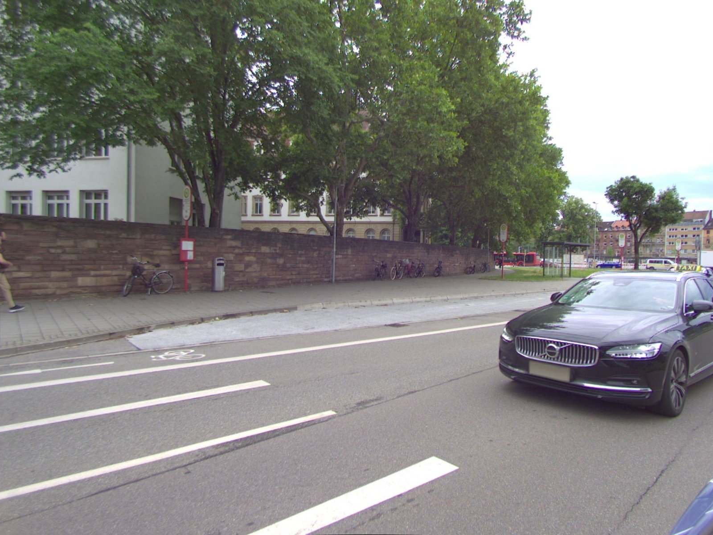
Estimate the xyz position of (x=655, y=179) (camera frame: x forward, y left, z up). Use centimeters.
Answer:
(5007, -3451, 974)

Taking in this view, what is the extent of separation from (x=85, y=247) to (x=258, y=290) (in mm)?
5617

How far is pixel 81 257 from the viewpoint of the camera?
1325 centimetres

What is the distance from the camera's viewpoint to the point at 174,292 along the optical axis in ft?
49.6

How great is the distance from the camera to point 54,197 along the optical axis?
23.2m

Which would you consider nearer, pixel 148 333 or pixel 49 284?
pixel 148 333

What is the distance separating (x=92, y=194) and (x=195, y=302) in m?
18.1

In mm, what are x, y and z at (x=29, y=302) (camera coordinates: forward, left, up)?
(11942, 8635, -888)

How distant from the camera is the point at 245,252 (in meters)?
17.6

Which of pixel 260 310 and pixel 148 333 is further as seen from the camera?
pixel 260 310

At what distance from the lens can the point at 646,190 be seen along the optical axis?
49.7 metres

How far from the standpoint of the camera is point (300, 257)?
19820mm

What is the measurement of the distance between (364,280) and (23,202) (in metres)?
18.3

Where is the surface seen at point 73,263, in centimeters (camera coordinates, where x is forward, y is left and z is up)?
(1313, 824, 11)

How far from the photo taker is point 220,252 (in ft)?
54.8

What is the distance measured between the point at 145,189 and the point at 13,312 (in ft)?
44.3

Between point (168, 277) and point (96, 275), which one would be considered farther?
point (168, 277)

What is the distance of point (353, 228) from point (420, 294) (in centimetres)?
4604

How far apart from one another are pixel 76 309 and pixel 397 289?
38.3 feet

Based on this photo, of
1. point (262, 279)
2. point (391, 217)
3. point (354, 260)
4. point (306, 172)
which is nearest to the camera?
point (262, 279)

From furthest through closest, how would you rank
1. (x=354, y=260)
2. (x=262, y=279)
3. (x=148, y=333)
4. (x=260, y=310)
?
(x=354, y=260) > (x=262, y=279) > (x=260, y=310) > (x=148, y=333)

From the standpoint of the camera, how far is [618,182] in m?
51.7

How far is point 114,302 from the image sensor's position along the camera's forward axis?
41.0 feet
